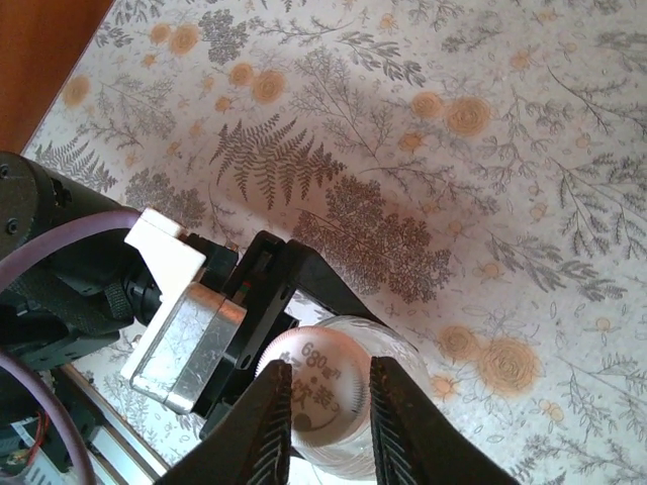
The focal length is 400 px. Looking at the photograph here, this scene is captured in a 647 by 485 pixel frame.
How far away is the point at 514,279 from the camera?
12.73 inches

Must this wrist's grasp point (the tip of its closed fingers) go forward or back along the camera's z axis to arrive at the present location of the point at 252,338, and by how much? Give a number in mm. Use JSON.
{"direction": "forward", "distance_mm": 99}

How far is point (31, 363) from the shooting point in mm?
226

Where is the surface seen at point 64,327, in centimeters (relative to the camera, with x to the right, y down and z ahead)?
(-14.9, 4.7, 22.2)

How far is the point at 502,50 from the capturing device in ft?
1.181

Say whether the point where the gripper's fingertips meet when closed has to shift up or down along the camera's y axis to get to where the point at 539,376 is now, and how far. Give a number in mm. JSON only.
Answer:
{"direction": "down", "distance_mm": 70}

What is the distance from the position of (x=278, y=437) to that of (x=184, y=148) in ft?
1.422

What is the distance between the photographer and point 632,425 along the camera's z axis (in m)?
0.282

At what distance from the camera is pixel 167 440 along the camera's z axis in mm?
393

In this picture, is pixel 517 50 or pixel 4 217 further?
pixel 517 50

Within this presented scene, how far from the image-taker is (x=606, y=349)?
29.5 centimetres

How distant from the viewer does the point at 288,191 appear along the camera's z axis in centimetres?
40.2

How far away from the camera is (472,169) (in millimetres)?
349

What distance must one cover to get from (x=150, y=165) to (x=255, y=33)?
0.644 feet

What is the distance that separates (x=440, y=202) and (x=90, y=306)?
28.0 centimetres

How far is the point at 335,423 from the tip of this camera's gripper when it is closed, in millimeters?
13

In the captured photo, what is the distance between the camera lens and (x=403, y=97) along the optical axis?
15.02 inches

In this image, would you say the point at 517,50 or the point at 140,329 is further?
the point at 140,329

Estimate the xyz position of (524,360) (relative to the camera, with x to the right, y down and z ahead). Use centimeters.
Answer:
(15.8, 9.0, 31.0)

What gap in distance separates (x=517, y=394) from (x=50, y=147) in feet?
2.029

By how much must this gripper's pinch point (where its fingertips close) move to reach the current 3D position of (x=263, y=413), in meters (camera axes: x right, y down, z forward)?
(-0.012, -0.004, -0.031)

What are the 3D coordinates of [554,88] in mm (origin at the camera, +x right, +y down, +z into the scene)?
(200, -138, 340)

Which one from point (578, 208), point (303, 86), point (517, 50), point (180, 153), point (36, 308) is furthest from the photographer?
point (180, 153)

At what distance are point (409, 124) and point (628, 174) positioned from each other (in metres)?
0.183

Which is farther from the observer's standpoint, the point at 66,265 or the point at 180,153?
the point at 180,153

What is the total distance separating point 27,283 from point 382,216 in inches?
10.73

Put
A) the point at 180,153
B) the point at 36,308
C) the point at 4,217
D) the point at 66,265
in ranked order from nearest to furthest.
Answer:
the point at 4,217, the point at 66,265, the point at 36,308, the point at 180,153
